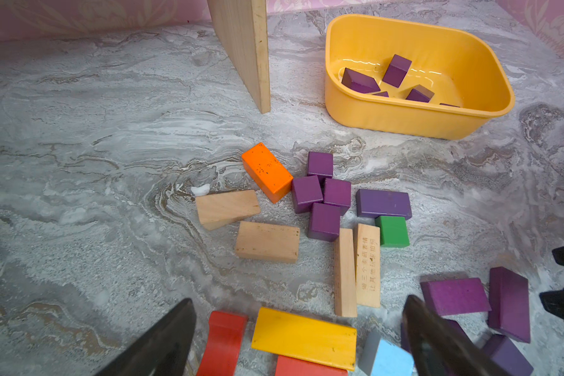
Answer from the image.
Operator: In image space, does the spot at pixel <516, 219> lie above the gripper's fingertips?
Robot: Yes.
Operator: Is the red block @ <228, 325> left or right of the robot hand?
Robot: Left.
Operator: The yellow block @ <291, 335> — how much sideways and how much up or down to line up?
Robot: 0.8cm to the left, 10.5cm down.
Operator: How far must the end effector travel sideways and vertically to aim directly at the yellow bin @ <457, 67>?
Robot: 25.8cm to the right, 9.3cm up.
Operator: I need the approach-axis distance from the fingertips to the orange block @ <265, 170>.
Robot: Roughly 15.7cm.
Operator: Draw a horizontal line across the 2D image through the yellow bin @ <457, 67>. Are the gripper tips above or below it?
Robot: Below.
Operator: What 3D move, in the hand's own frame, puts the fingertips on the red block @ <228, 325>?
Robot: 5.9cm to the left, 8.5cm down, 4.4cm forward.
